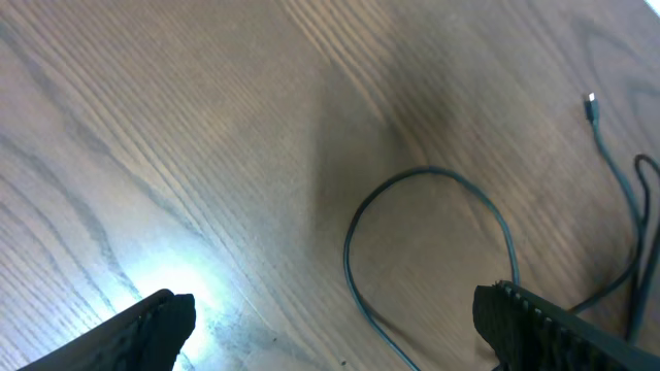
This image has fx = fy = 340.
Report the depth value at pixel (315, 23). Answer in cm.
30.7 cm.
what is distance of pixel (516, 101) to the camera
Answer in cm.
33.5 cm.
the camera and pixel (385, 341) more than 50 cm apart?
No.
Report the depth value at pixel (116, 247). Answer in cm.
25.6 cm.
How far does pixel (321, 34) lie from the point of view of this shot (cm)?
30.7 cm.
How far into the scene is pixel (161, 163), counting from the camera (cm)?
26.9 cm.
